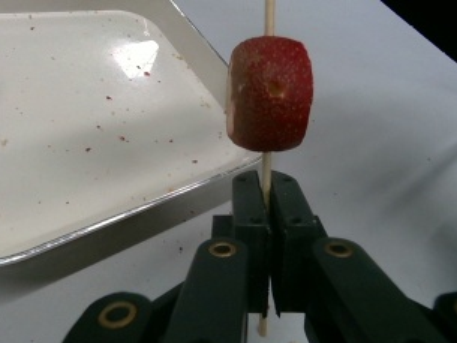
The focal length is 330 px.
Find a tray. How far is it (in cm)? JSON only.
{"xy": [83, 137], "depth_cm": 14.3}
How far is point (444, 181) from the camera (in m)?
0.221
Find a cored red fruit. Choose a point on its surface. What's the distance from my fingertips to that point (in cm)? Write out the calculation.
Where the fingertips would meet: at (255, 201), depth ~ 11.4 cm
Cored red fruit: at (270, 78), depth ~ 6.8 cm
Ahead = object depth - fingertip depth = 6.8 - 11.4 = -4.6 cm
Right of the fingertips ~ -0.1 cm
Down from the fingertips ~ -2.9 cm
Total distance = sqrt(ahead**2 + right**2 + down**2) = sqrt((-4.6)**2 + (-0.1)**2 + (-2.9)**2) = 5.4 cm
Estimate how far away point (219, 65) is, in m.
0.183
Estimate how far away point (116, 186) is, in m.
0.135
